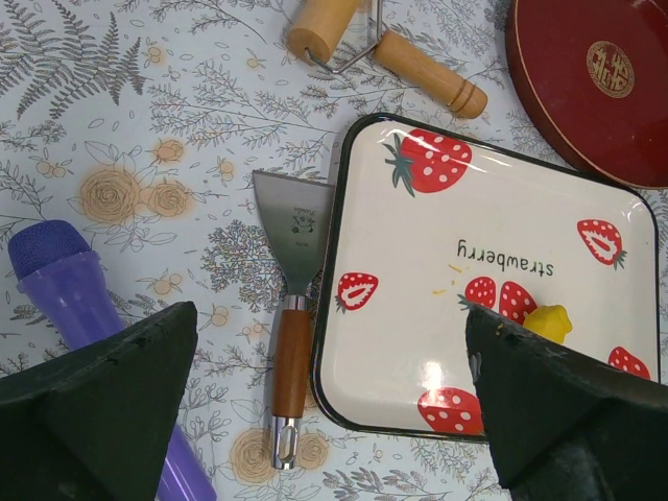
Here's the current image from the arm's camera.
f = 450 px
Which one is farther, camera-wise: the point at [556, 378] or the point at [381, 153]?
Looking at the point at [556, 378] and the point at [381, 153], the one further back is the point at [381, 153].

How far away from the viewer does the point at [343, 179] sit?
The z-distance from the camera to the point at [343, 179] is 37.1 cm.

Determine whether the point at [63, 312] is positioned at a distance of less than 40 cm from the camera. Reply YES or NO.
YES

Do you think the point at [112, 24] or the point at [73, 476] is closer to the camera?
In the depth comparison of the point at [112, 24] and the point at [73, 476], the closer one is the point at [73, 476].

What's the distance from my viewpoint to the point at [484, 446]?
The camera is separated from the point at [484, 446] by 38.3 cm.

